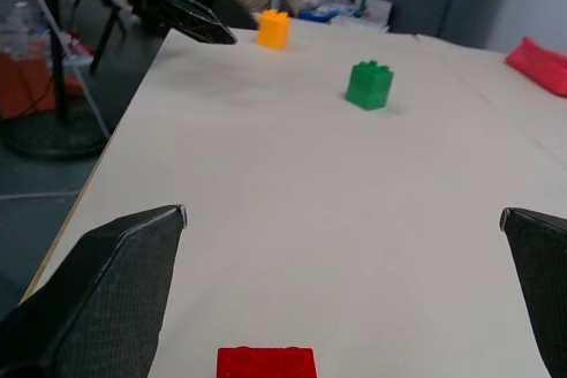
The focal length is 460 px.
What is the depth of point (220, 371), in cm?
13.7
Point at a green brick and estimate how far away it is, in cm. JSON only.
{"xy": [370, 85], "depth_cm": 44.1}
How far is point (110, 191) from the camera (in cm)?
26.6
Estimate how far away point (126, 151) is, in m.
0.31
